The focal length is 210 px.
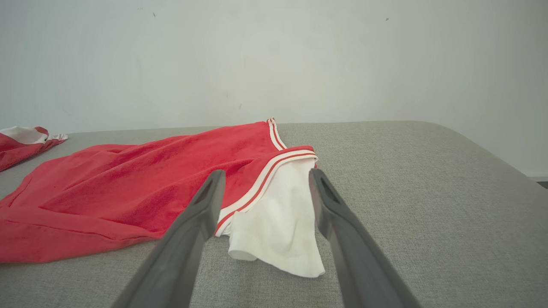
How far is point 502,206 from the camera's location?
224mm

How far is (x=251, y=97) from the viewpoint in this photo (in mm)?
603

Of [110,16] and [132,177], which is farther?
[110,16]

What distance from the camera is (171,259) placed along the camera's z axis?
2.56 inches

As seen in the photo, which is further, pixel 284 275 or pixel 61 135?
pixel 61 135

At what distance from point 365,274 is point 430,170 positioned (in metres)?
0.29

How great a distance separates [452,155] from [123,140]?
59.6 cm

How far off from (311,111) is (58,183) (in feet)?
1.83

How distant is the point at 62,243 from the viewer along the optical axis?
0.20 metres

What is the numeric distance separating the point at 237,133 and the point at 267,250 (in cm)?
23.6

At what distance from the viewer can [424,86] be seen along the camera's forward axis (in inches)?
21.78

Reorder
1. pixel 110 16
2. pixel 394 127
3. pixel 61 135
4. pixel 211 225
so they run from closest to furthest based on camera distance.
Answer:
pixel 211 225 < pixel 394 127 < pixel 61 135 < pixel 110 16

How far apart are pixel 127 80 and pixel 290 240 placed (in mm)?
685

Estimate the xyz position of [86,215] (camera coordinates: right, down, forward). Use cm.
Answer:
(-20.8, 5.1, 22.7)

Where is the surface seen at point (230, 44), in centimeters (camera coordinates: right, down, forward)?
(-11.0, -32.7, 53.8)

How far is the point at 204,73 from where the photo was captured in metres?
0.58

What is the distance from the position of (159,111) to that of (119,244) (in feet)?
1.79

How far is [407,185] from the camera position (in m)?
0.26

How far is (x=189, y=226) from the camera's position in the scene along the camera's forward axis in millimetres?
78

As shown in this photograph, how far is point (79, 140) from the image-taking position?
45.6 centimetres

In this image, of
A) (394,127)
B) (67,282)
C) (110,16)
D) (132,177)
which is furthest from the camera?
(110,16)

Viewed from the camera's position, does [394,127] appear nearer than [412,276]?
No

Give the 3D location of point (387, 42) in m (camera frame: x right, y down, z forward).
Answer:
(0.283, -0.318, 0.511)
